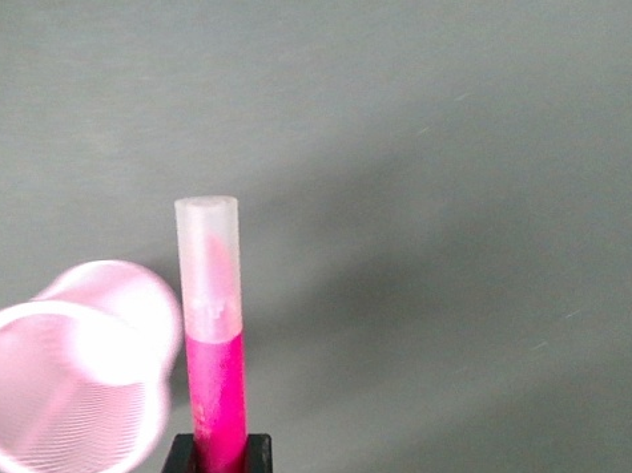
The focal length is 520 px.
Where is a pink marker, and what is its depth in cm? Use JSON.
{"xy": [208, 230], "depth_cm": 12.4}
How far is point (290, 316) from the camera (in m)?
0.318
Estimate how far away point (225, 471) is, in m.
0.147
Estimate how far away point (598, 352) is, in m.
0.329
